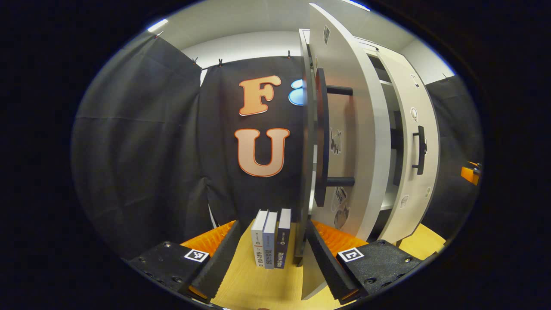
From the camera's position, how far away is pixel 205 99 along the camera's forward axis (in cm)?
75.9

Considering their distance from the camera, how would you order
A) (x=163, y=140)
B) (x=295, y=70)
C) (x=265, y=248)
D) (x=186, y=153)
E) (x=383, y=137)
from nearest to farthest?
(x=383, y=137), (x=265, y=248), (x=163, y=140), (x=186, y=153), (x=295, y=70)

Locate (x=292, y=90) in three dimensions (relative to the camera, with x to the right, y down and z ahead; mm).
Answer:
(105, -465, 741)

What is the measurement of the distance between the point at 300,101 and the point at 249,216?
877 millimetres

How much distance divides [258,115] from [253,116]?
0.097ft

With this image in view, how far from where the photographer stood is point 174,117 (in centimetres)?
54.8

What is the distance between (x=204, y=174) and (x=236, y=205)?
304mm

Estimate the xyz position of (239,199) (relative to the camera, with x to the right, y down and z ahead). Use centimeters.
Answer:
(-22.8, 30.6, 82.3)

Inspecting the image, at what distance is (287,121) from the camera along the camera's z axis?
0.75m

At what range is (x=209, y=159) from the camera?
2.521ft

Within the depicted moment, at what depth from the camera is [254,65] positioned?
0.78 meters

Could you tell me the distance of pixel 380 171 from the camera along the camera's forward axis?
0.08 metres

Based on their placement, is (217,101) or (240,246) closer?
(240,246)

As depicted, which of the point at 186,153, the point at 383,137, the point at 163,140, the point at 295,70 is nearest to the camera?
the point at 383,137

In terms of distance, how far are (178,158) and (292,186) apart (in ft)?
2.15

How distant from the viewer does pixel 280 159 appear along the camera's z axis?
0.77 m

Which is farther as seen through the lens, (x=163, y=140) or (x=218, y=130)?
(x=218, y=130)

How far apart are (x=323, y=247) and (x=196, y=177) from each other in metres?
0.80

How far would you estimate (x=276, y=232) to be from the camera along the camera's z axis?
36.8 centimetres

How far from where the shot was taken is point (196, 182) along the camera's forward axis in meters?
0.70

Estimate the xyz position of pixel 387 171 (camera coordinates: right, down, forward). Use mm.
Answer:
(89, 12, 82)

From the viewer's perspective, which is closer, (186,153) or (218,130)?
(186,153)

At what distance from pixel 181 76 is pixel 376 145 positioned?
3.165 ft
